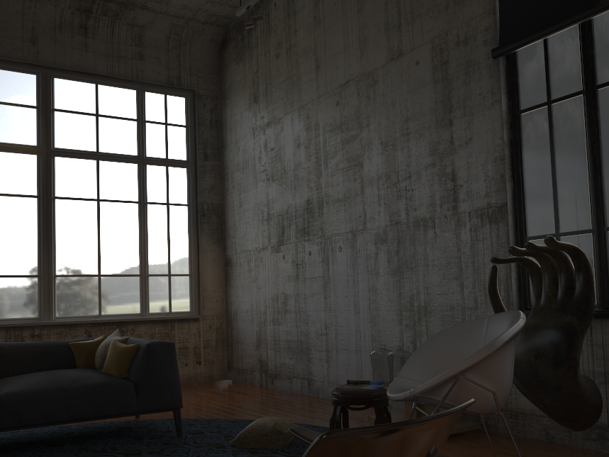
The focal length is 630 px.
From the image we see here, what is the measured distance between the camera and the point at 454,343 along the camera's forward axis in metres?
4.00

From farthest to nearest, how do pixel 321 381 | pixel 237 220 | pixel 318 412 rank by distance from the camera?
pixel 237 220, pixel 321 381, pixel 318 412

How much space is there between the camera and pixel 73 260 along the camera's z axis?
8.29 meters

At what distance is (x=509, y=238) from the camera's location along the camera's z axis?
5152 mm

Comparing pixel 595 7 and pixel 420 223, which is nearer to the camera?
pixel 595 7

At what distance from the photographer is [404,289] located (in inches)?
242

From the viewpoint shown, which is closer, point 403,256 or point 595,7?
point 595,7

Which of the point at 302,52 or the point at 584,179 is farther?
the point at 302,52

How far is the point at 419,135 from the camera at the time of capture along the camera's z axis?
606cm

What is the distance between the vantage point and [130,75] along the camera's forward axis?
29.5 feet

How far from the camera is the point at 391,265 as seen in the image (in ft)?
20.7

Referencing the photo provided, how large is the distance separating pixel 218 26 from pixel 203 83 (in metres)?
0.85

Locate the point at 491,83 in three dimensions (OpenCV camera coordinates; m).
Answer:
(1.56, -1.21, 5.38)

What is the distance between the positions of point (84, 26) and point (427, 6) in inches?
196

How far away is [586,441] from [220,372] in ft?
18.9

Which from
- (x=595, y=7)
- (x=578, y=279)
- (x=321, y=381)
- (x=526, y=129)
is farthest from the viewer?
(x=321, y=381)

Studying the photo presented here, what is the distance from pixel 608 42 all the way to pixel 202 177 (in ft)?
19.9

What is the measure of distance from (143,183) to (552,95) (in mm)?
5769

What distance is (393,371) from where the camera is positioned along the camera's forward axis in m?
5.42

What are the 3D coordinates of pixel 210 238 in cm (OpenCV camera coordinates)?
(-140, 16, 937)

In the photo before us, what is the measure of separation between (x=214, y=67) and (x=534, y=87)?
5776 mm

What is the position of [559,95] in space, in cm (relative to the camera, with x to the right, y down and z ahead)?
(196, -102, 496)

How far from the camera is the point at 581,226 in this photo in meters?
4.74
